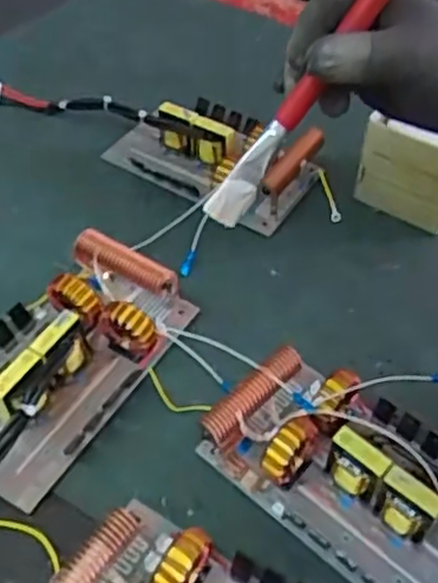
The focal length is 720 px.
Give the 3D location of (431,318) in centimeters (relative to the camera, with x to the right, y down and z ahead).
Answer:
(20.9, 2.6, 69.4)

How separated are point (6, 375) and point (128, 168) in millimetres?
333

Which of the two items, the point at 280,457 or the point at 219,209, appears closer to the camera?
the point at 219,209

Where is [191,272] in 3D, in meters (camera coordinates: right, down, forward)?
(-0.026, -0.020, 0.715)

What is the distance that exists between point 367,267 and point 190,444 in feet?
0.90

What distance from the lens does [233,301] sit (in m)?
0.70

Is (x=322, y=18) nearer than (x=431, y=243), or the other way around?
(x=322, y=18)

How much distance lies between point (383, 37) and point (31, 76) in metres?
0.78

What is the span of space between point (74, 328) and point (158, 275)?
9.2 centimetres

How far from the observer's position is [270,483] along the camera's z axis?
0.57 metres

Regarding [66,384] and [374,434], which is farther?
[66,384]

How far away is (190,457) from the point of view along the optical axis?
1.943 feet

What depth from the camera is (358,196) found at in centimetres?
79.8

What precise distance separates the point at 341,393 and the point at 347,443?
0.04 meters

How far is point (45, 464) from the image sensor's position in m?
0.59

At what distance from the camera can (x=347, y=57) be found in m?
0.38

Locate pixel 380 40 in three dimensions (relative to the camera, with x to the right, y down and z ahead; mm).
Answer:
(91, -141, 389)

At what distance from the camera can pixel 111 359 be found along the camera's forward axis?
654 millimetres

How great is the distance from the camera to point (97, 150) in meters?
0.89

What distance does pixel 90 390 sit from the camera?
0.63 m

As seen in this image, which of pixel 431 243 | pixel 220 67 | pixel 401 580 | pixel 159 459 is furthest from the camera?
pixel 220 67

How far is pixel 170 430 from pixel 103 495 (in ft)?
0.24

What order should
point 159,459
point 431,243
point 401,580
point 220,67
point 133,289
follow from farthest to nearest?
1. point 220,67
2. point 431,243
3. point 133,289
4. point 159,459
5. point 401,580
